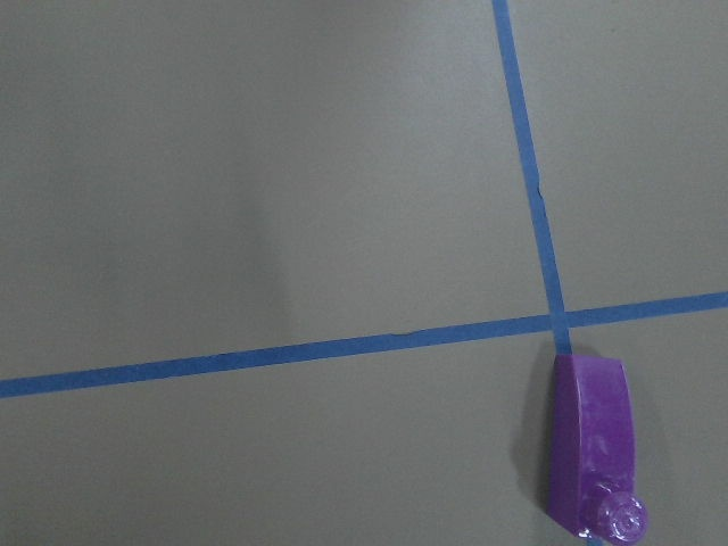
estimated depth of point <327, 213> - 32.6 centimetres.
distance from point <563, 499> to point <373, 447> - 10.9 centimetres.
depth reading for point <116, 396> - 30.7 centimetres.
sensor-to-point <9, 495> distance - 29.7 centimetres.
